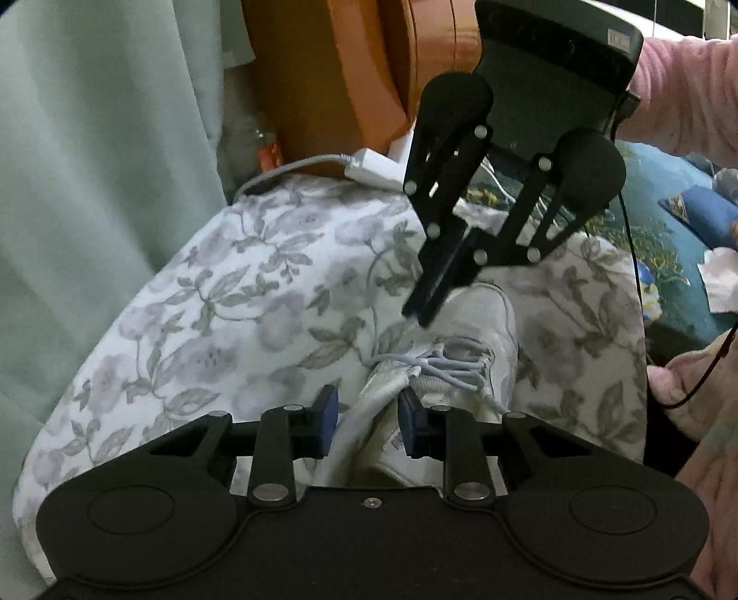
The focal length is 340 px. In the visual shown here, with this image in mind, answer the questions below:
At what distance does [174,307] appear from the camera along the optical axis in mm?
338

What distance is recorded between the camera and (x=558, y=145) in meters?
0.151

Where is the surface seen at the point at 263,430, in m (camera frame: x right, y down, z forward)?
(-0.031, 0.034, 0.088)

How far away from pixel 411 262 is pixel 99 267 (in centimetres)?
34.9

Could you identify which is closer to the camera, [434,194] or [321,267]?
[434,194]

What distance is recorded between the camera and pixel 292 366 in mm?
283

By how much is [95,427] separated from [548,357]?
436 millimetres

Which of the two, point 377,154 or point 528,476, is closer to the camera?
point 528,476

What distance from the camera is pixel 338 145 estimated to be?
1.440ft

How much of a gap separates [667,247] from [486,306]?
54.1cm

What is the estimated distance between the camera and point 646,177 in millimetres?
648

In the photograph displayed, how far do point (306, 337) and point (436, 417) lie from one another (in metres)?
0.209

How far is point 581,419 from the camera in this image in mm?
227

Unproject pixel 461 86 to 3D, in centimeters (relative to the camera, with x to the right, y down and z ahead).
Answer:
(5.0, -12.8, 16.5)

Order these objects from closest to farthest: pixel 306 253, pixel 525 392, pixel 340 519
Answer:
pixel 340 519 → pixel 525 392 → pixel 306 253

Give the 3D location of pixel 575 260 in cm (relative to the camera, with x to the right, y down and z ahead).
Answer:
(22.6, -5.4, 33.9)

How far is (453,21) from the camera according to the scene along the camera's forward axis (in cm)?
54.3

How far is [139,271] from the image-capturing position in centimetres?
35.8

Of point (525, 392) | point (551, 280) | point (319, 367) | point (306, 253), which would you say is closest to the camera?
point (525, 392)

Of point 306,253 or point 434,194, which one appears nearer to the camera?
point 434,194

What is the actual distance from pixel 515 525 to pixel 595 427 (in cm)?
23.9

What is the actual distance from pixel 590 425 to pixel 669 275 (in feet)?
1.368

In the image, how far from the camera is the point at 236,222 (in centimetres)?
42.6
